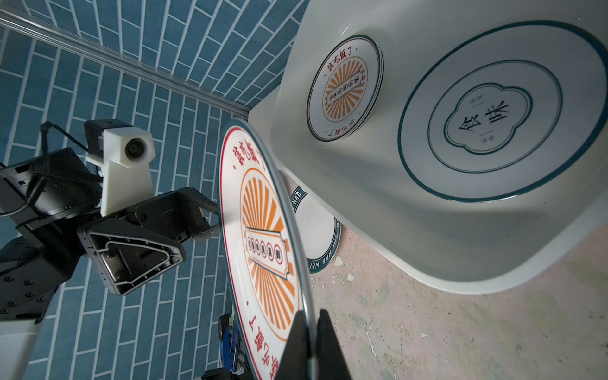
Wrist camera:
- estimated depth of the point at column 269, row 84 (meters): 0.702
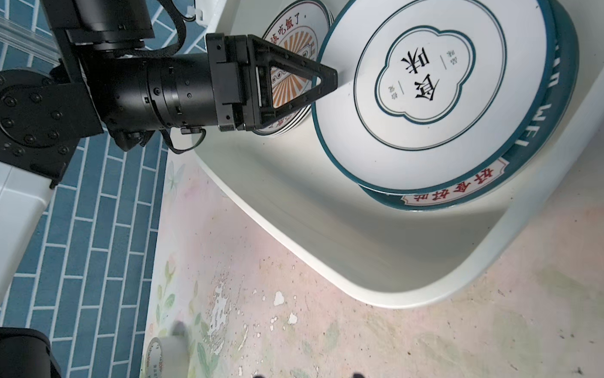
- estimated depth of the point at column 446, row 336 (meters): 0.229
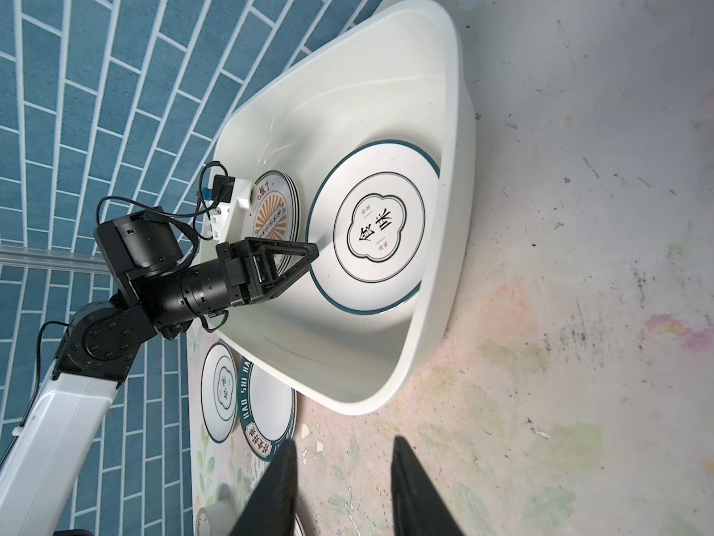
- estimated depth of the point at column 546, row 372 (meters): 0.235
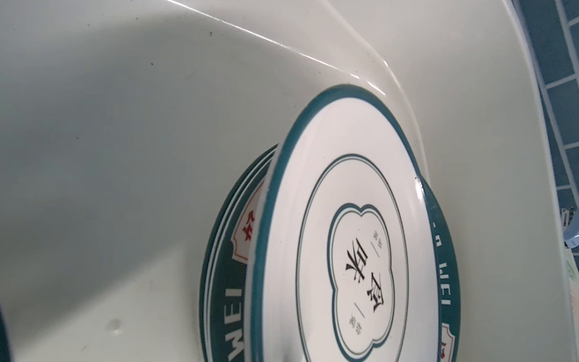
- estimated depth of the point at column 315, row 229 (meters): 0.121
